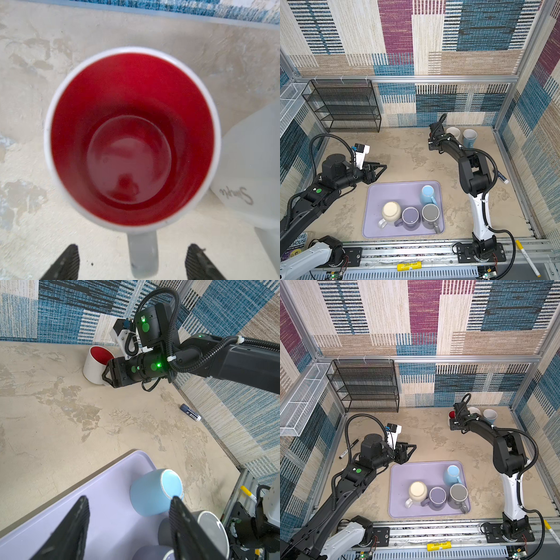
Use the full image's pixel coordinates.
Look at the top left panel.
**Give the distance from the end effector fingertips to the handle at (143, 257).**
9 millimeters

